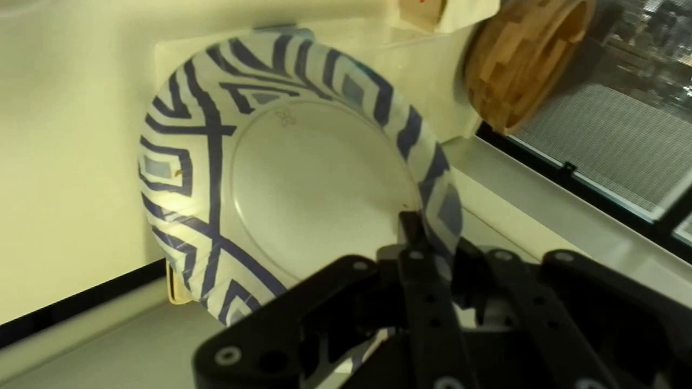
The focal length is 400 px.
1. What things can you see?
Patterned plate, black gripper, round wooden item, window
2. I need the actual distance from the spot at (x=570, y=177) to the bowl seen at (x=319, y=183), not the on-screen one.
The spot at (x=570, y=177) and the bowl seen at (x=319, y=183) are 1034mm apart.
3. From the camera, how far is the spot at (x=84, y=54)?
Measured from the camera, the spot at (x=84, y=54) is 303mm away.
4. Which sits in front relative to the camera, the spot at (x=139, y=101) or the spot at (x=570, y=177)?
When the spot at (x=139, y=101) and the spot at (x=570, y=177) are compared by distance to the camera, the closer is the spot at (x=139, y=101).
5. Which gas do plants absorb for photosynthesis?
Carbon dioxide
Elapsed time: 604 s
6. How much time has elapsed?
604 seconds
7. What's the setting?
Indoors, beside a window
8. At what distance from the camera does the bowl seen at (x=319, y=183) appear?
The estimated depth of the bowl seen at (x=319, y=183) from the camera is 199mm.
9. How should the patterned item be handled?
Grip it gently by the rim and keep it steady so it doesn't bend or slip.
